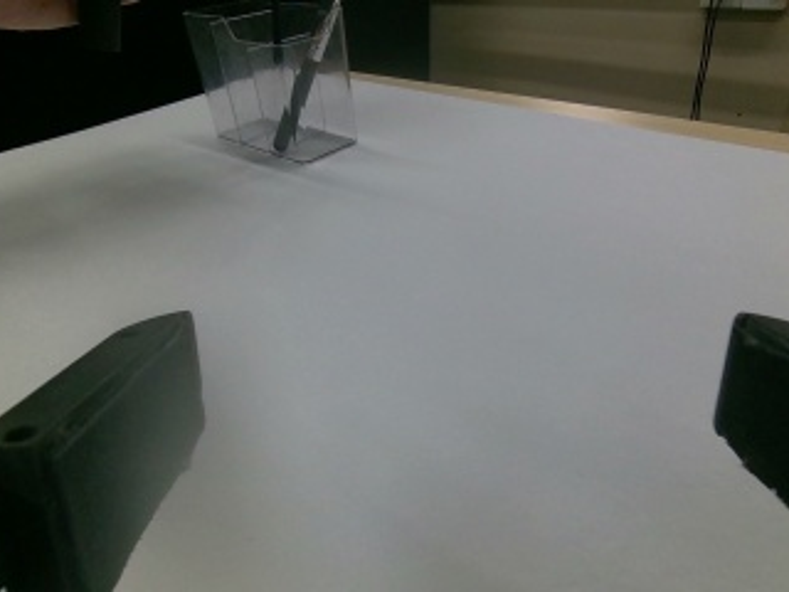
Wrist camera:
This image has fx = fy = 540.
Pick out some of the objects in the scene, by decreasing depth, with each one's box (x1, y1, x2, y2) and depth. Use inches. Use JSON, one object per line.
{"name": "clear plastic pen holder", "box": [185, 2, 358, 163], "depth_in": 15.0}
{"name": "gray pen", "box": [274, 0, 340, 153], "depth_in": 15.0}

